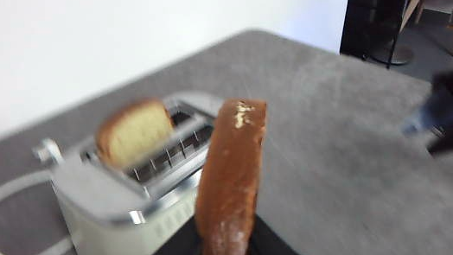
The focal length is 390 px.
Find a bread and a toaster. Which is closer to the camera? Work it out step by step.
Bread: at (228, 186), depth ≈ 10.5 cm
Toaster: at (120, 213), depth ≈ 39.2 cm
Comparison: 10.5 < 39.2
Answer: bread
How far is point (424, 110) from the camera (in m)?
0.453
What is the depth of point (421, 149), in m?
0.751
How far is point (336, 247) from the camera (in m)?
0.572
